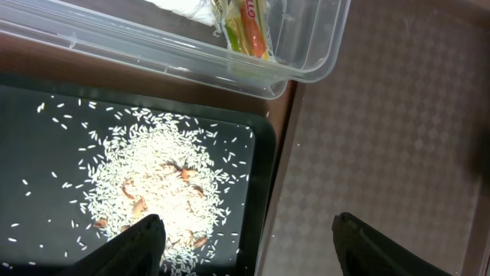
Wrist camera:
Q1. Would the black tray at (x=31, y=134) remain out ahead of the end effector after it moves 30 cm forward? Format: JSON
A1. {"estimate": false}

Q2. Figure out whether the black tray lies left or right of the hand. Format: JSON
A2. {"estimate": "left"}

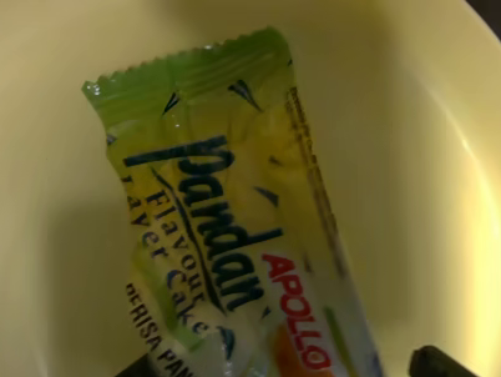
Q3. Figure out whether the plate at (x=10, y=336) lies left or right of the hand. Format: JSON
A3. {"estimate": "left"}

